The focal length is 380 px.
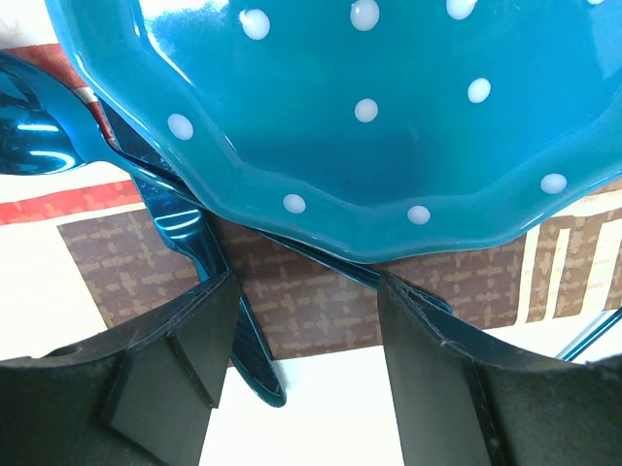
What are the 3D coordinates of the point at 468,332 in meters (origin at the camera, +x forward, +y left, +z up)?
(0.088, -0.036, -0.022)

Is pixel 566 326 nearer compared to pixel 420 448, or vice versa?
pixel 420 448

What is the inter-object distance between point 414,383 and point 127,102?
0.102m

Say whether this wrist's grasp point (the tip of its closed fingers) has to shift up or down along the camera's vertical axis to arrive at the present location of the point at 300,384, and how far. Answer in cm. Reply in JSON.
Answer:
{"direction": "down", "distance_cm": 6.0}

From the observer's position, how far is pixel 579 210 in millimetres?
157

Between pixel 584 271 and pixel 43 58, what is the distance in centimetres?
22.4

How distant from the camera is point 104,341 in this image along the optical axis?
0.080 metres

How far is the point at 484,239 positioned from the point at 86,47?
13.1 cm

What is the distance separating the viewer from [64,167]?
4.45 inches

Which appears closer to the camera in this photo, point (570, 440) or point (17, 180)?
point (570, 440)

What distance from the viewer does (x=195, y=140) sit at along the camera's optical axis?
11.2 centimetres

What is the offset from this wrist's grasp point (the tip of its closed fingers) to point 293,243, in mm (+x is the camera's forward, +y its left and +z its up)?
(2, 4, 14)

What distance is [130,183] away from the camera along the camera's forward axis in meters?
0.134

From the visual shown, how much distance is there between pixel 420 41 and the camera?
11.2 cm

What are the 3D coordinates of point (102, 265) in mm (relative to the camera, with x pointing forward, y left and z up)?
(149, 84, -11)

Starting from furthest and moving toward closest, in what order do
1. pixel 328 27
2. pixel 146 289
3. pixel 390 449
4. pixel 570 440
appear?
pixel 390 449
pixel 146 289
pixel 328 27
pixel 570 440

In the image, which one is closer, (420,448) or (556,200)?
(420,448)

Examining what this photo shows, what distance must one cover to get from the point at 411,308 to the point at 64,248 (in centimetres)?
12.9

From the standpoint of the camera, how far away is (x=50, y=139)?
0.342 ft

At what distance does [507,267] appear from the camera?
168 mm

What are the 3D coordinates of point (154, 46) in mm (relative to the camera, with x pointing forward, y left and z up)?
(105, 45, 53)

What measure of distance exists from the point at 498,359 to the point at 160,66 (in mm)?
111

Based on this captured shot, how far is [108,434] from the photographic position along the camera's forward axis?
66 mm

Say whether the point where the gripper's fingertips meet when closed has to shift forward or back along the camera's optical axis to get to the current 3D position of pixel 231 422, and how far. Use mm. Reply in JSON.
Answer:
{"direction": "forward", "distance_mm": 57}

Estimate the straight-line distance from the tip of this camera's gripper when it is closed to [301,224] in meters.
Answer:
0.032

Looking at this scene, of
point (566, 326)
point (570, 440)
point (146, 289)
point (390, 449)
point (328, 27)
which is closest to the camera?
point (570, 440)

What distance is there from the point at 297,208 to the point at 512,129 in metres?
0.078
